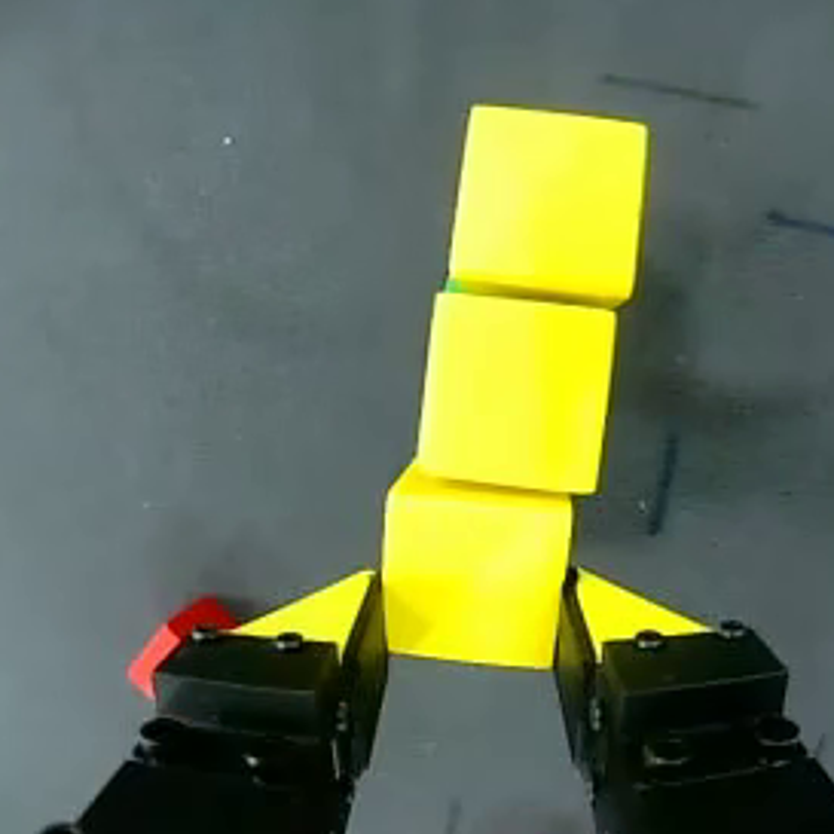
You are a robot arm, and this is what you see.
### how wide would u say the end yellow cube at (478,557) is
About 3.0 centimeters

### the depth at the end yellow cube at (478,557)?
About 10.2 centimeters

